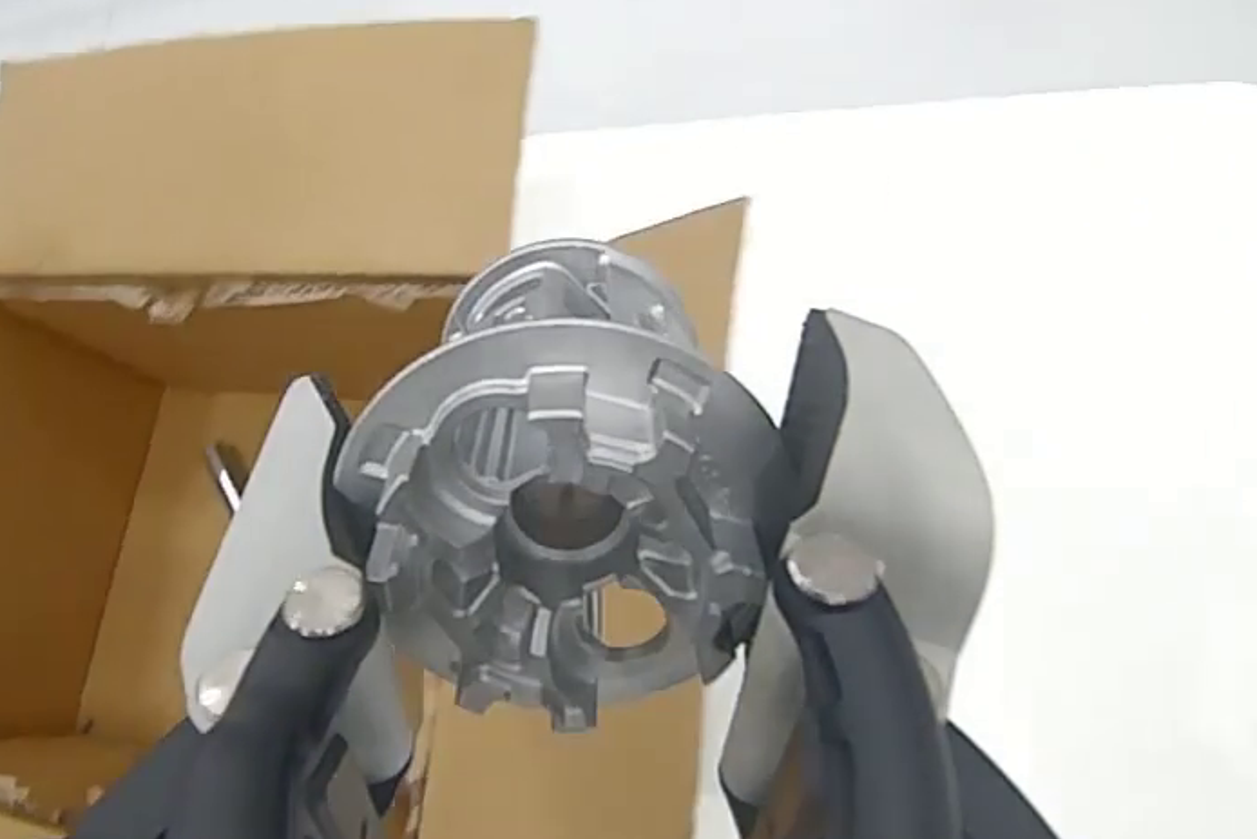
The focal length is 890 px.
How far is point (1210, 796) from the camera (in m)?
0.371
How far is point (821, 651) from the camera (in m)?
0.080
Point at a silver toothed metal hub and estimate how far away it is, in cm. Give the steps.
Position in the image: (549, 578)
Opposite edges: (429, 665), (702, 355)
Apparent size = √((702 - 429)² + (665 - 355)²) = 413 px
True size ≈ 5.6 cm
Depth = focal length × true size / apparent size = 890 × 5.6 / 413 = 12.1 cm
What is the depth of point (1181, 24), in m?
1.141
